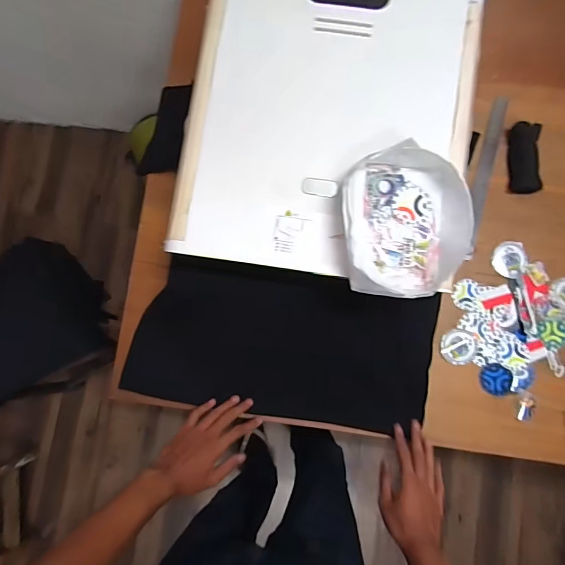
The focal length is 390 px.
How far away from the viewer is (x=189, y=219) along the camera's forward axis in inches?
21.37

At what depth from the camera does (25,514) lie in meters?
1.264

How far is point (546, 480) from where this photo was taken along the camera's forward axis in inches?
54.89

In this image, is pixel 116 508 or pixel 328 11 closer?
pixel 116 508

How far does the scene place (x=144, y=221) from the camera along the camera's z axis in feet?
2.275

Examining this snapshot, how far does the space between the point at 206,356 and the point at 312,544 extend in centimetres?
35.6

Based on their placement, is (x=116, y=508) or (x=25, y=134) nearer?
(x=116, y=508)

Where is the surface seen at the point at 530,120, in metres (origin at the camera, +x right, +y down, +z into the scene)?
(0.445, -0.291, 0.759)

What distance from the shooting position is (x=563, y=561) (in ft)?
4.417

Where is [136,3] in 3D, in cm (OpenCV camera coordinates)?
(-74.7, -139.6, 198.0)

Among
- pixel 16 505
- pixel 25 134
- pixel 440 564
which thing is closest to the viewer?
pixel 440 564

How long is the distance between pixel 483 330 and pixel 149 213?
24.78 inches

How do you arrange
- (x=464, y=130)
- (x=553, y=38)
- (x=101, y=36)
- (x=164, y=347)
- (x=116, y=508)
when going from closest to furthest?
(x=116, y=508) → (x=464, y=130) → (x=164, y=347) → (x=553, y=38) → (x=101, y=36)

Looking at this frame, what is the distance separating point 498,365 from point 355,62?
543 millimetres

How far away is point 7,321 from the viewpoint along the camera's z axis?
3.070 feet

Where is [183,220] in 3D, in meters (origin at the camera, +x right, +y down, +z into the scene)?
(-0.143, -0.085, 0.541)

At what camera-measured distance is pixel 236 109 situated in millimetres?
584

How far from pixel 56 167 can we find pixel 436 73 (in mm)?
1544

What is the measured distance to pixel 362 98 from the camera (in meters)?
0.599

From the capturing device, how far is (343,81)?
603 millimetres

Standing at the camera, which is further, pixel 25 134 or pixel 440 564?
pixel 25 134

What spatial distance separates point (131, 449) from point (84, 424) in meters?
0.197

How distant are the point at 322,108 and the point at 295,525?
0.695 metres
